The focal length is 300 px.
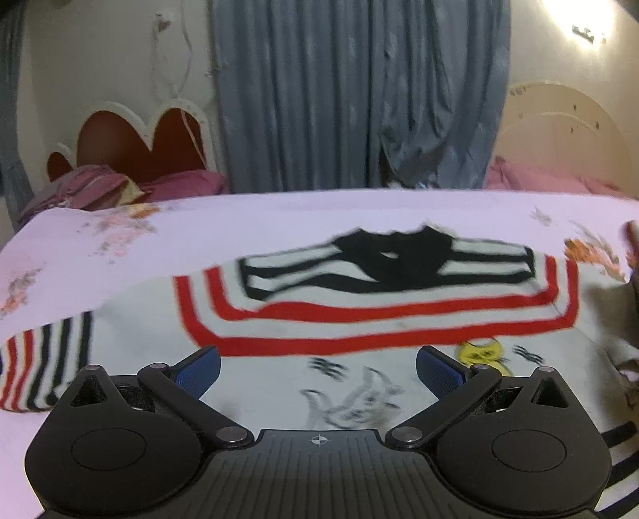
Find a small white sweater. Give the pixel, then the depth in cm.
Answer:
(360, 319), 28.1 cm

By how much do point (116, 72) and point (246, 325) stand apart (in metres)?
1.909

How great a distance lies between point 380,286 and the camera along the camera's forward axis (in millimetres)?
314

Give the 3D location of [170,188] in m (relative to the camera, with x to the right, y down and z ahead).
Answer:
(-0.804, -0.480, 1.405)

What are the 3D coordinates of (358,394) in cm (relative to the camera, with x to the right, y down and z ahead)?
(2.9, 9.1, 22.0)

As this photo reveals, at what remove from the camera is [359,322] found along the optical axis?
27.8cm

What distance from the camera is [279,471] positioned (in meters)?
0.051

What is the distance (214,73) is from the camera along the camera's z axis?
1.222 meters

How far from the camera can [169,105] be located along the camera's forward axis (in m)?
1.290

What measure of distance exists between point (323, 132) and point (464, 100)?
731 mm

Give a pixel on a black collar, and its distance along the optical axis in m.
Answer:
(392,256), 0.352 m

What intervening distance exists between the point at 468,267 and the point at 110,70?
205.2cm

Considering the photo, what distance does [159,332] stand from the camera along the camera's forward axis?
0.269m

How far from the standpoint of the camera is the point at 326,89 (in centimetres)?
123.2

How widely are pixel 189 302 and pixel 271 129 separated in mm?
1306

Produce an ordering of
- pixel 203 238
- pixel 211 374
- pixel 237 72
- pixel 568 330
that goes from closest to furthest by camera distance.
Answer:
pixel 211 374 < pixel 568 330 < pixel 203 238 < pixel 237 72

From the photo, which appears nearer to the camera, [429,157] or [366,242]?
[366,242]

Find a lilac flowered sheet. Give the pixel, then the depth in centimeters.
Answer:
(100,248), 41.2 centimeters

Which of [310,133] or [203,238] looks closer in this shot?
[203,238]

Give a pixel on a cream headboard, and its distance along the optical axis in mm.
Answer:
(558, 136), 1242 mm

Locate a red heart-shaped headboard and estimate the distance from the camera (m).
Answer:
(132, 144), 1.372 m

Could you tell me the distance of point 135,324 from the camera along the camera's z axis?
0.278m
